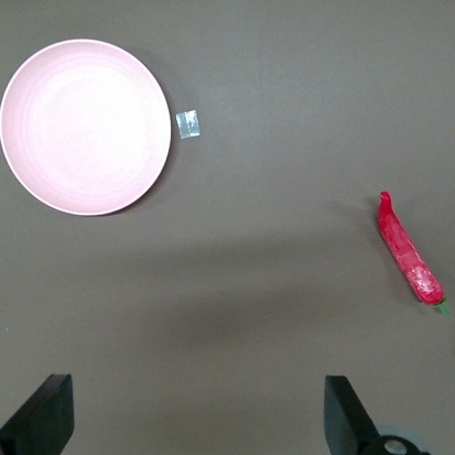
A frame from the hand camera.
* **claw alignment to the pink plate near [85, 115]:** Left 0.158m and up 0.161m
* **the red chili pepper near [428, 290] sideways correction:** Right 0.249m
* **the red chili pepper depth from viewpoint:** 0.506m
* **the pink plate axial distance ahead of gripper:** 0.354m
